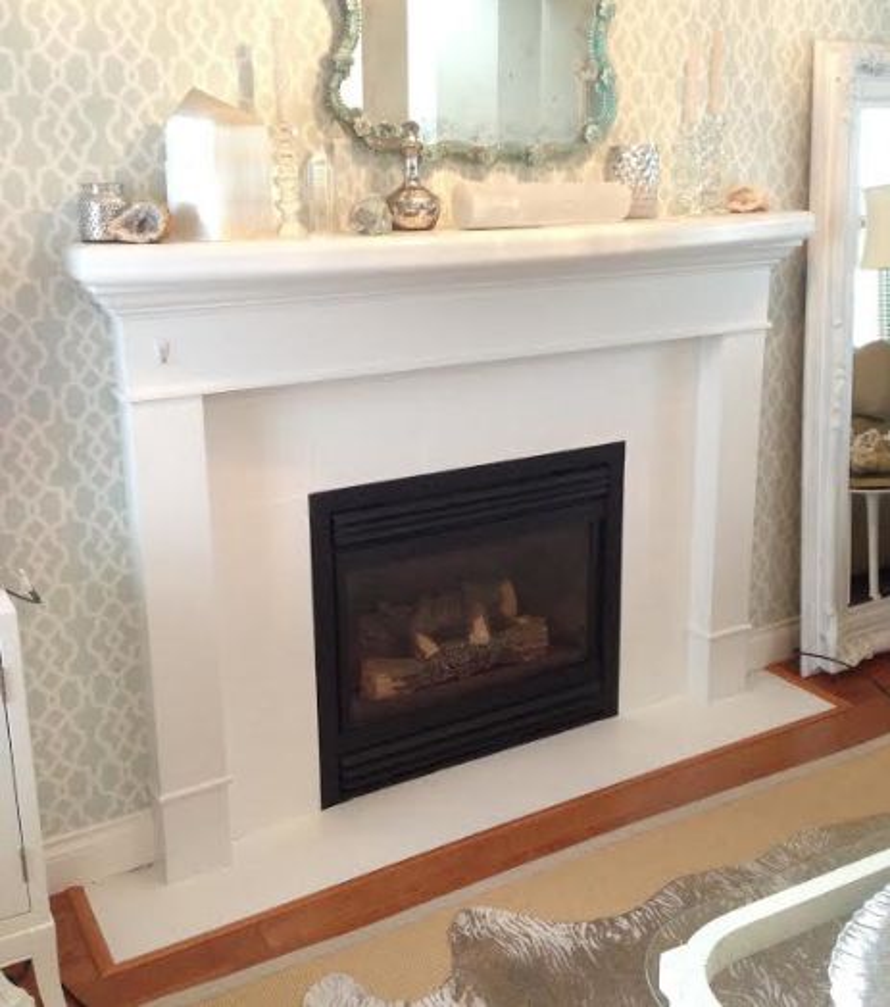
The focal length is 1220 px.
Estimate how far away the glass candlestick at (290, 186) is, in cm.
218.0
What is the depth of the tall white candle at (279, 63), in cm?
214.5
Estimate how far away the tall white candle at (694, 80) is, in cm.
262.9
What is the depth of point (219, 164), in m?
2.05
